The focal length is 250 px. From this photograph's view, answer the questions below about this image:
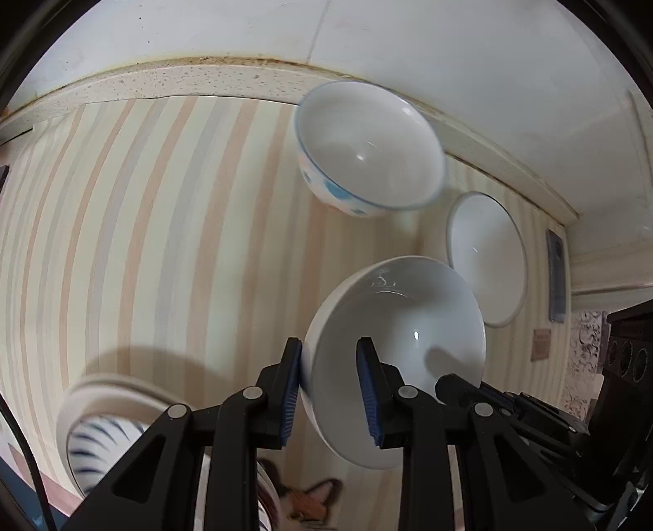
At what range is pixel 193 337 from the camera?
18.1 cm

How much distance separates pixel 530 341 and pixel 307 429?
34.3 centimetres

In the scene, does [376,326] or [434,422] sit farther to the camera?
[376,326]

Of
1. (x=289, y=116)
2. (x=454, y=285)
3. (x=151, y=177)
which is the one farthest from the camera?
(x=289, y=116)

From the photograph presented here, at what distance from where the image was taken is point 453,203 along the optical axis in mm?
272

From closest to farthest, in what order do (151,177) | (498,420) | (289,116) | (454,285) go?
(498,420) < (454,285) < (151,177) < (289,116)

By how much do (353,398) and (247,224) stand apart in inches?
6.42

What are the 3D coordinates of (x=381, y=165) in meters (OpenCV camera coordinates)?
(0.055, -0.101, 0.239)

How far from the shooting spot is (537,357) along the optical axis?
0.285m

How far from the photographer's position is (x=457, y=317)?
150mm

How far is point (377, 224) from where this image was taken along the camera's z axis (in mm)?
249

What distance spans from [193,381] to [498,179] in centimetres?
46.3

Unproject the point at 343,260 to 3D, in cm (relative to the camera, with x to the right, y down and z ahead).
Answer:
(1.6, -0.5, 23.3)

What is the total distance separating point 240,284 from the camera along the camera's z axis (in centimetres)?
20.2

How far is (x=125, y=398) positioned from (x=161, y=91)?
0.327 metres

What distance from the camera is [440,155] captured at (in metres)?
0.193

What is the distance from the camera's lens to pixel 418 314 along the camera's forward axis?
15.6 centimetres

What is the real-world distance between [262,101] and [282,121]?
3.7cm

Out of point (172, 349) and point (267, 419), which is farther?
point (172, 349)

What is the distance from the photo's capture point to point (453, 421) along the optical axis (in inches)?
2.47

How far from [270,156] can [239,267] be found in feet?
0.362

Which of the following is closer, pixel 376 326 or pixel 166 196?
pixel 376 326

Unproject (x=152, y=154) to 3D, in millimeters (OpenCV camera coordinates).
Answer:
(-173, -113, 193)
